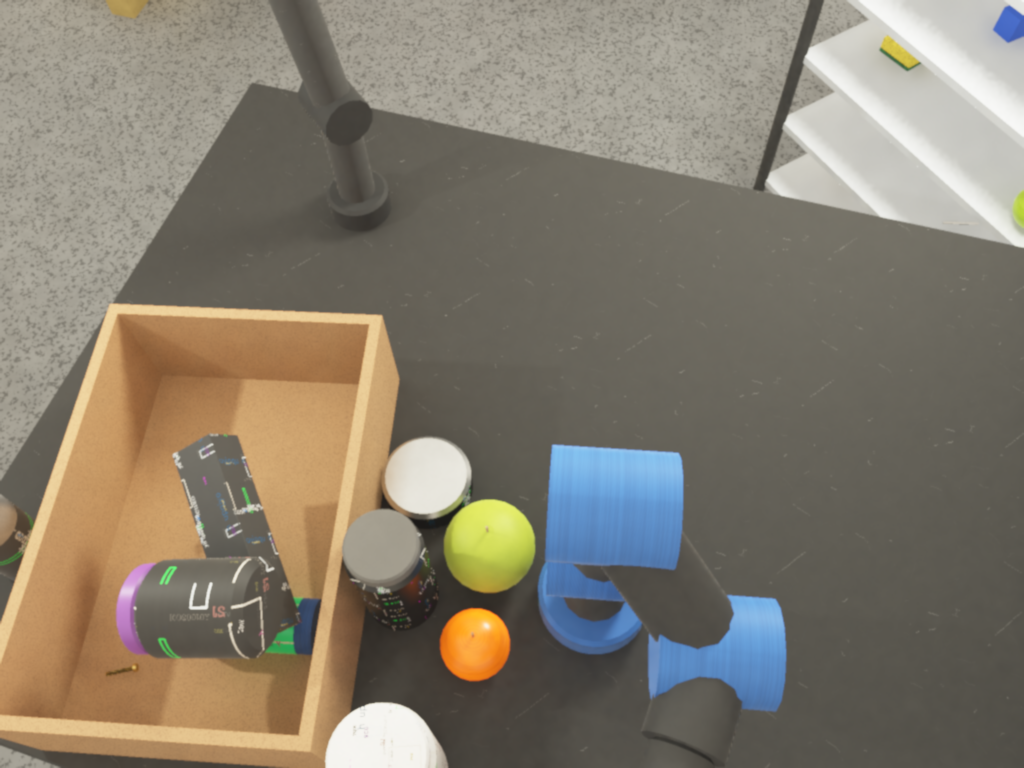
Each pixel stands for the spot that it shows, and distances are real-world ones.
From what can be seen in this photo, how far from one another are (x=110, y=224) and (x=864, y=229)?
58.07 inches

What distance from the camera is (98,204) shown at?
1.883 m

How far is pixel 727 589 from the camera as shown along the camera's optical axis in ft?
2.741

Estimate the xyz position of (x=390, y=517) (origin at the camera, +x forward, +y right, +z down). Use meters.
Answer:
(0.728, -0.097, 0.106)

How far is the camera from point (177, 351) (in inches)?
35.97

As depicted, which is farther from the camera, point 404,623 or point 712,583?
point 404,623

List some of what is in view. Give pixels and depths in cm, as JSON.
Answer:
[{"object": "jar", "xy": [391, 569], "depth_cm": 70.7}, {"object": "box", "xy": [230, 508], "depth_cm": 75.9}]

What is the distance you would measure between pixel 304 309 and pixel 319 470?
0.647 ft

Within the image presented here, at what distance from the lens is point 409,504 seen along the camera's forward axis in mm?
847

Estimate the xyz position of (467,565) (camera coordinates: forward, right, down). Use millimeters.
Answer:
(788, -38, 156)

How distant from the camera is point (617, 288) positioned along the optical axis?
100.2 centimetres

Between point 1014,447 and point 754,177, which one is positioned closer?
point 1014,447

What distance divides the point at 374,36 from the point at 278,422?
1452 millimetres

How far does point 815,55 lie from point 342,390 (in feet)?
3.139

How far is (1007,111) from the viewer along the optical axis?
116.3 centimetres

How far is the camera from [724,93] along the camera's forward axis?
1.990 m

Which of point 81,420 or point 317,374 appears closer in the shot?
point 81,420

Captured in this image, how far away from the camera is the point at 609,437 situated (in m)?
0.914
